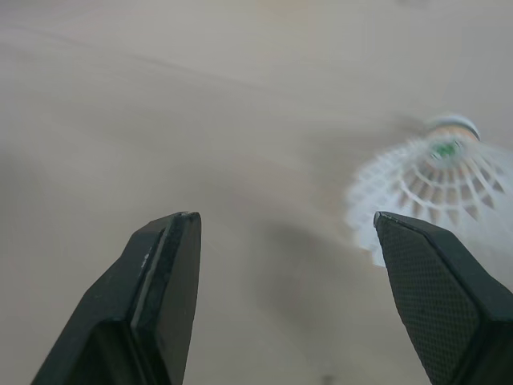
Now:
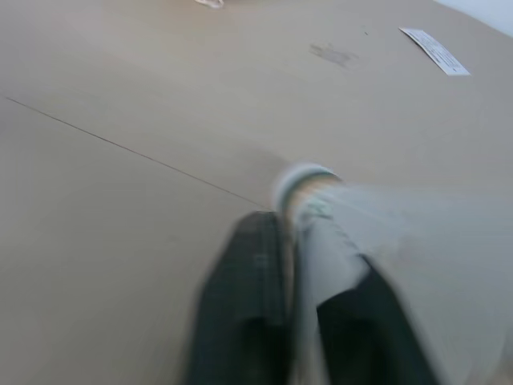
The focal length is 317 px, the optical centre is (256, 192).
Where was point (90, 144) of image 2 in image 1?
[233, 88]
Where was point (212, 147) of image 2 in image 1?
[315, 79]
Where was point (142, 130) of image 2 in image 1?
[263, 75]
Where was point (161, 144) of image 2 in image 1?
[278, 82]
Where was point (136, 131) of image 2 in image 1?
[260, 76]
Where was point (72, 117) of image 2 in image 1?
[217, 74]
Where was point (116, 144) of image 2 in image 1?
[249, 86]
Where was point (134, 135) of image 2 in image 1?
[259, 79]
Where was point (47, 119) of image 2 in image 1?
[202, 77]
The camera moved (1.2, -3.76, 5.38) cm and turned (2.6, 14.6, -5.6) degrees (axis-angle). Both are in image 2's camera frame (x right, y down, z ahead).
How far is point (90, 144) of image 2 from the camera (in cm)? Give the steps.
In image 1: (233, 88)
Lens distortion: small
With the camera's turn undone = (233, 88) rotated by (-2.6, -14.6, 5.6) degrees = (160, 93)
Disparity in x = 160 - 90 = 70 px
Pixels from centre = 160 - 256 = -96 px
Depth = (focal length * move right - pixels from centre * move ahead) / disparity = (317 * 1.2 - (-96) * 5.38) / 70 = (380.4 - (-516.48)) / 70 = 896.88 / 70 = 12.8 cm
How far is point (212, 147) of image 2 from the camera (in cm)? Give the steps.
In image 1: (315, 79)
Lens distortion: small
With the camera's turn undone = (315, 79) rotated by (-2.6, -14.6, 5.6) degrees = (243, 99)
Disparity in y = 99 - 147 = -48 px
Pixels from centre = 99 - 192 = -93 px
Depth = (focal length * move down - pixels from centre * move ahead) / disparity = (317 * (-3.76) - (-93) * 5.38) / (-48) = (-1191.92 - (-500.34)) / (-48) = -691.58 / (-48) = 14.4 cm
